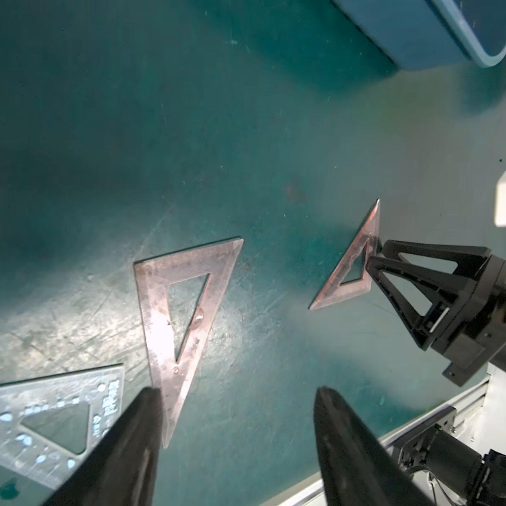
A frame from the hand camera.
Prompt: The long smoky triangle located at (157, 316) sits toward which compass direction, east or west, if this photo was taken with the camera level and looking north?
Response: west

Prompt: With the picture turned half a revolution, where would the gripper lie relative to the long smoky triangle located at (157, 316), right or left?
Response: left

